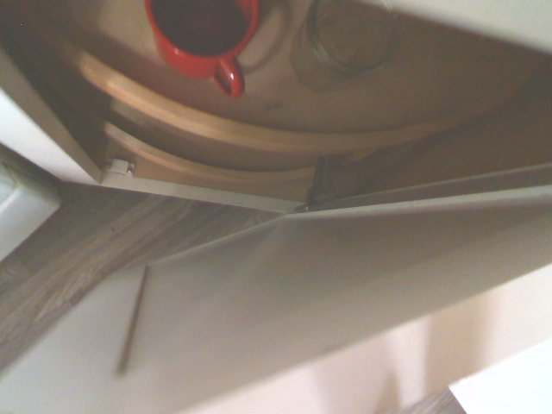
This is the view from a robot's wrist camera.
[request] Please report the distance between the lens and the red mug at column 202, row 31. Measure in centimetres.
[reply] 49.0 centimetres.
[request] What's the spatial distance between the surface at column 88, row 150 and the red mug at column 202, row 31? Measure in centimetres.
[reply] 36.2 centimetres.
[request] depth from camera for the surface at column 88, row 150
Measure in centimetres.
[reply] 77.5 centimetres.
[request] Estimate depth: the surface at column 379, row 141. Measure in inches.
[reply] 19.7 inches.
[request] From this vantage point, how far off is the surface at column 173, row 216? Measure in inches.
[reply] 35.2 inches.
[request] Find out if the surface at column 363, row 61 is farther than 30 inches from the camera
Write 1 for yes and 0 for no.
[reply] 0
